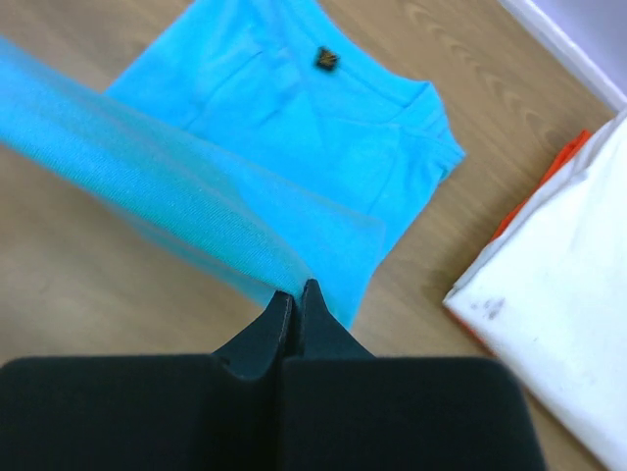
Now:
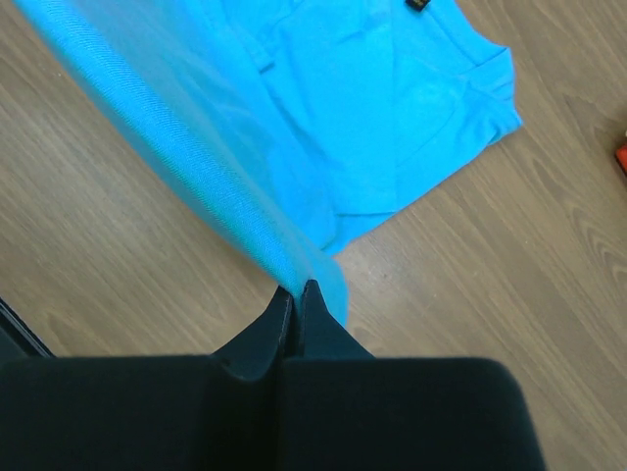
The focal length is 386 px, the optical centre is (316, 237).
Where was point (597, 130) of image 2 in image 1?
[423, 286]
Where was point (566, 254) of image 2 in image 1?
hidden
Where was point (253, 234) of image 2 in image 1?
moved
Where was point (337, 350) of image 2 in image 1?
on the gripper
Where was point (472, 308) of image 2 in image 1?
out of view
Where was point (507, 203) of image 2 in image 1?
hidden
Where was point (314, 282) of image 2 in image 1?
on the gripper
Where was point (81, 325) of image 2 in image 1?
out of view
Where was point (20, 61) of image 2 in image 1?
out of view
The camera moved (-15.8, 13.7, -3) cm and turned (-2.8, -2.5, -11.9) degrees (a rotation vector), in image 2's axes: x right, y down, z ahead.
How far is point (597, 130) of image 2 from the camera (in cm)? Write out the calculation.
Same point in image 1: (423, 286)
Lens distortion: small
With the camera's turn undone = (423, 286) rotated by (2.8, 2.5, 11.9) degrees = (430, 290)
Shift in x = 430 − 597 = -167 px
Pixels from centre = 430 − 316 = 114 px
Depth = (focal length × move right − pixels from centre × move ahead) ÷ shift = (386 × (-15.8) − 114 × (-3)) ÷ (-167) = (-6098.8 − (-342)) ÷ (-167) = -5756.8 ÷ (-167) = 34.5 cm
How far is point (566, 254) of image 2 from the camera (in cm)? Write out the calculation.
Same point in image 1: hidden, so can't triangulate
Depth ≈ 33.7 cm
